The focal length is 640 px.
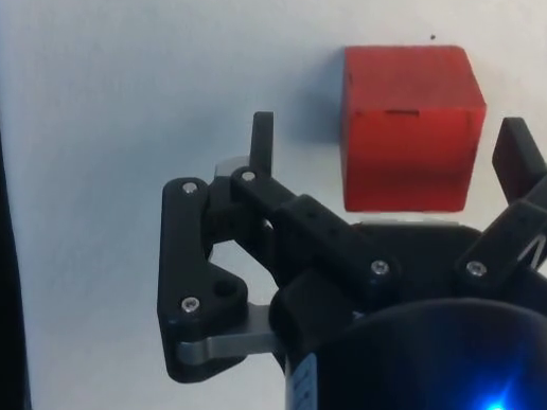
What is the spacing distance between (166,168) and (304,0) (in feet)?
0.35

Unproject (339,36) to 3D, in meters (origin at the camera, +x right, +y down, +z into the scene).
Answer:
(0.027, -0.069, 0.266)

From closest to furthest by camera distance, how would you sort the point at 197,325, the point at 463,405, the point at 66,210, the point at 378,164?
the point at 463,405 → the point at 197,325 → the point at 378,164 → the point at 66,210

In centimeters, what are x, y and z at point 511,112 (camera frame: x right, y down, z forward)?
(10.5, -4.1, 28.3)

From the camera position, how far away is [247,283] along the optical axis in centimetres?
36.9

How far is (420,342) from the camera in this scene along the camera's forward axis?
0.365ft

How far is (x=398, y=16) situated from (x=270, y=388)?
0.873ft

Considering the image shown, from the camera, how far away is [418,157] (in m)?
0.24

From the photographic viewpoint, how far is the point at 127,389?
0.44m

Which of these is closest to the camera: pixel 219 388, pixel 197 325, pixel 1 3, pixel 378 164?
pixel 197 325

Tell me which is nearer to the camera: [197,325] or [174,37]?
[197,325]

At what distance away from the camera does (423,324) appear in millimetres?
114

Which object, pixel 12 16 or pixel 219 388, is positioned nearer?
pixel 12 16

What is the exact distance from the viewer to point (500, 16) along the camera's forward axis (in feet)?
0.84

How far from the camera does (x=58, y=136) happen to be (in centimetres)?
30.8

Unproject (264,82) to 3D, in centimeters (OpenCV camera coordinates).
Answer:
(-0.4, -5.3, 28.1)

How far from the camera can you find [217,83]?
0.28 meters

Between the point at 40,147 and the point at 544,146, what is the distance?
23.5cm

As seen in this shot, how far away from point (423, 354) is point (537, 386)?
0.061ft

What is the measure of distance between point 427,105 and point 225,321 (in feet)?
0.41

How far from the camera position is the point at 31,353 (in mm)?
419

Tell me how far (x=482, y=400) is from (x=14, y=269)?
32.0 cm

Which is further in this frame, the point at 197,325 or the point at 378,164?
the point at 378,164
